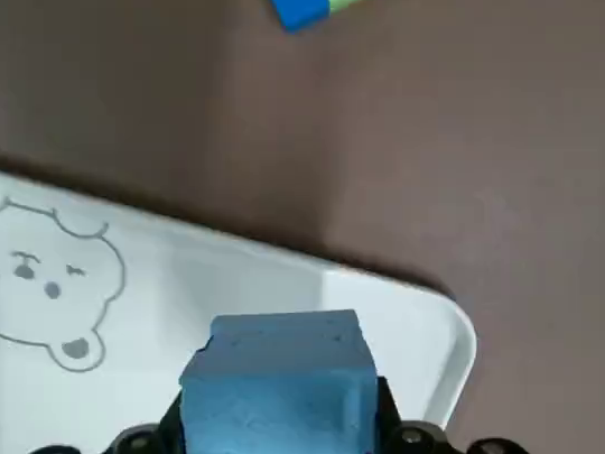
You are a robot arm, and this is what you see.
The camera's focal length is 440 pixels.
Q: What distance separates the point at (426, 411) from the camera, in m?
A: Approx. 0.230 m
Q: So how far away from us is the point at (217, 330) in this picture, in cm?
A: Approx. 14.5 cm
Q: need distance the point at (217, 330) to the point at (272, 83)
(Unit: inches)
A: Approx. 4.4 in
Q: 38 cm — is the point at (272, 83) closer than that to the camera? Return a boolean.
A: True
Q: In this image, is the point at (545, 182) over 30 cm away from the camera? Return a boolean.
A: False
